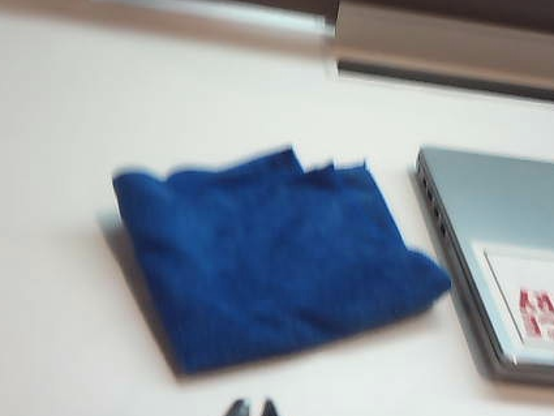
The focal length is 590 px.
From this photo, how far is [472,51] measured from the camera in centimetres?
74.1

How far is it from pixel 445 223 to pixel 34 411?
26.6 cm

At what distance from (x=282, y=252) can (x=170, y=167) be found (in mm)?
135

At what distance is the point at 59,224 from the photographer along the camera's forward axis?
368mm

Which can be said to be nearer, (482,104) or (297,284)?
(297,284)

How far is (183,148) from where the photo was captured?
1.545 feet

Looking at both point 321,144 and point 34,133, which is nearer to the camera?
point 34,133

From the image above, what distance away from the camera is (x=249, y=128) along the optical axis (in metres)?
0.52

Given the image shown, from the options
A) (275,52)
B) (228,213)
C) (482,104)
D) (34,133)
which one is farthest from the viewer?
(275,52)

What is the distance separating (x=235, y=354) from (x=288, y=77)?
411 millimetres

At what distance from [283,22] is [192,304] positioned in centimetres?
59.3

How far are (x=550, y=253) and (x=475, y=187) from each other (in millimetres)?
79

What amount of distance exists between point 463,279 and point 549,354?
6.9 cm

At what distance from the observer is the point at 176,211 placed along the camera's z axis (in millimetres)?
343

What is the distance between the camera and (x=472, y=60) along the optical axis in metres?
0.75

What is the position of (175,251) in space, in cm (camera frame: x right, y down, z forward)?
(-5.4, 2.3, 31.8)

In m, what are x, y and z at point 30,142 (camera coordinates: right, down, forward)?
(-0.180, -0.048, 0.445)

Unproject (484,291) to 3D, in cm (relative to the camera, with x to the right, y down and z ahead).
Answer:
(11.9, 4.8, 33.5)

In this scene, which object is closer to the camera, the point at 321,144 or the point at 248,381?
the point at 248,381

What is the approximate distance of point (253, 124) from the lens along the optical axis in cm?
52.8

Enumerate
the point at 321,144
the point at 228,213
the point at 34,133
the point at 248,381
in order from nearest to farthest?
the point at 248,381 → the point at 228,213 → the point at 34,133 → the point at 321,144

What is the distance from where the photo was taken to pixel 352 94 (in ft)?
2.05

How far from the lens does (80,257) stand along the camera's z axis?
13.55 inches
